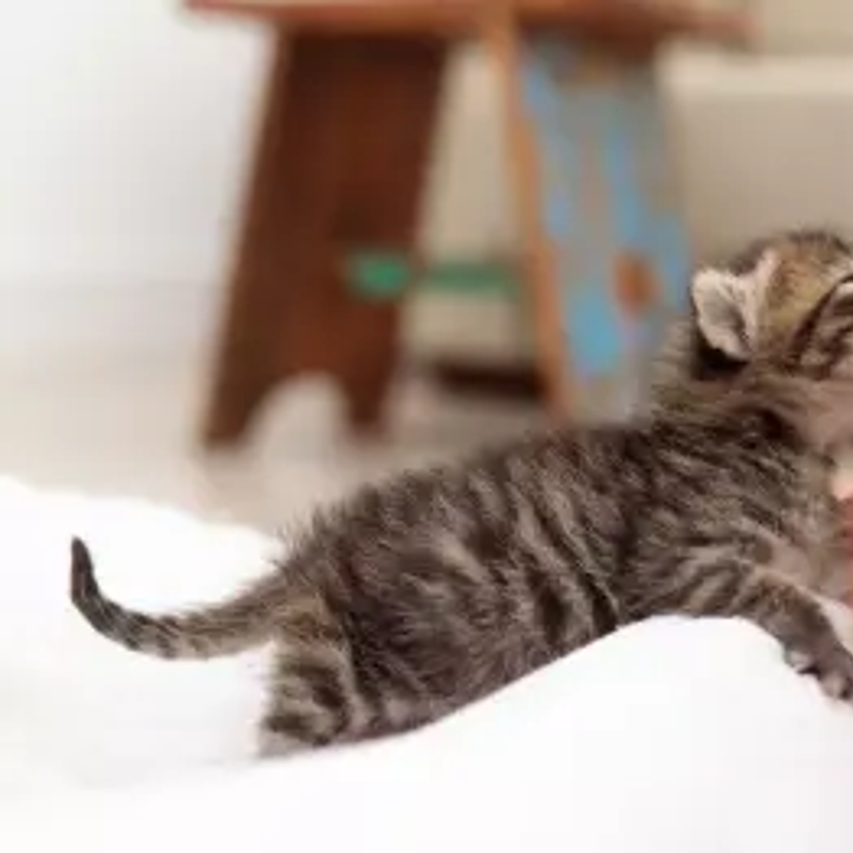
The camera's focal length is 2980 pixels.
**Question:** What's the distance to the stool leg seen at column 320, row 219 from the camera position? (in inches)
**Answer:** Maybe 70 inches.

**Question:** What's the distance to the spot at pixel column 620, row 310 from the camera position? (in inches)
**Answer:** Maybe 66 inches.

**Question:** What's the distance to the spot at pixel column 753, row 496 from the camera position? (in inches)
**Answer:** Maybe 27 inches.

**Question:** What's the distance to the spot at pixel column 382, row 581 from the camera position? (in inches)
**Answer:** Maybe 26 inches.

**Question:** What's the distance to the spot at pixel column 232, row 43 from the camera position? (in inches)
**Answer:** Maybe 85 inches.

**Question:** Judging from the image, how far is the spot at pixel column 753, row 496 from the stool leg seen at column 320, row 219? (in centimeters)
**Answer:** Estimated: 114 centimeters.

